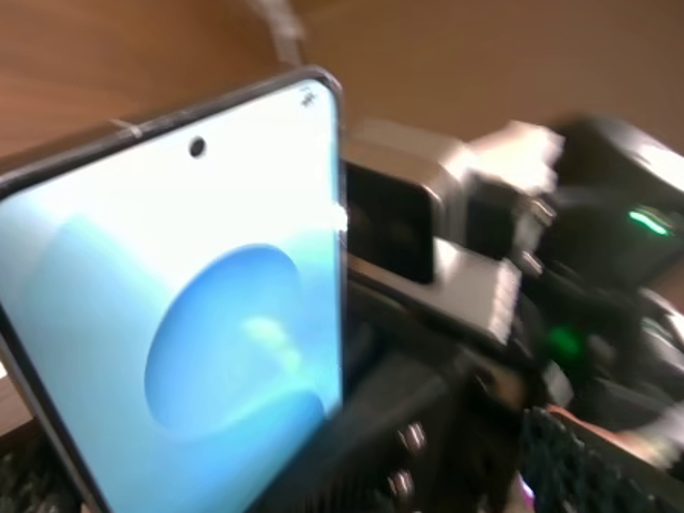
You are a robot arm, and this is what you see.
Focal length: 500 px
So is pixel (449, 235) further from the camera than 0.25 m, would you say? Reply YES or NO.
NO.
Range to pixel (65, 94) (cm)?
31.4 cm.
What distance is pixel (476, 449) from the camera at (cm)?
17.5 cm.
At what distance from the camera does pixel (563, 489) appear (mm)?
87 mm.
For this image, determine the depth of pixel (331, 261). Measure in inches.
4.6 in.
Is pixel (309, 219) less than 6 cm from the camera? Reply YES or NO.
NO.
